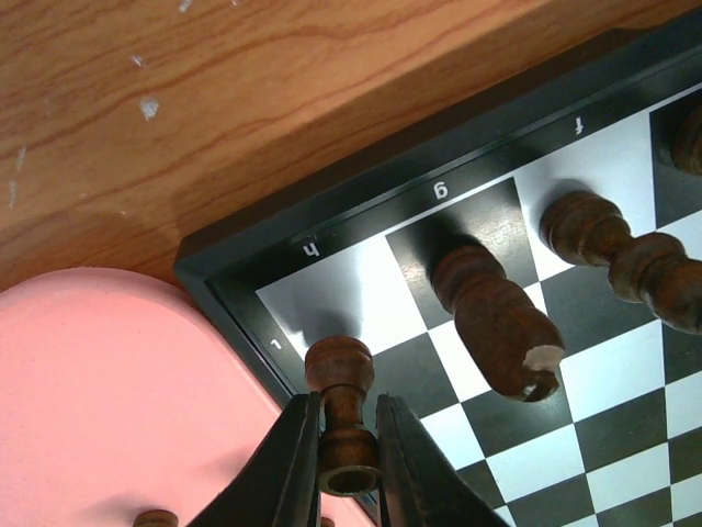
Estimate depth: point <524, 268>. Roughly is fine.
11 centimeters.
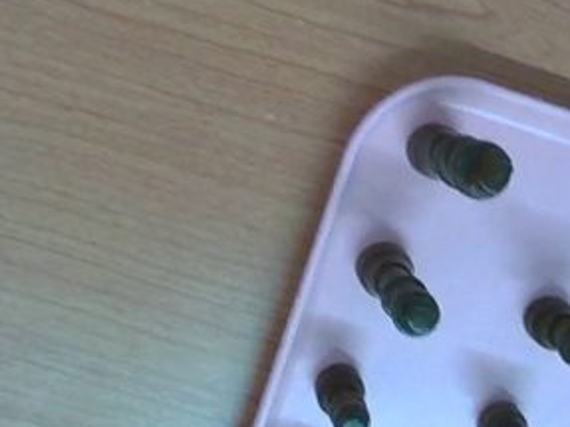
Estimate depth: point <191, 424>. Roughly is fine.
26 centimeters.
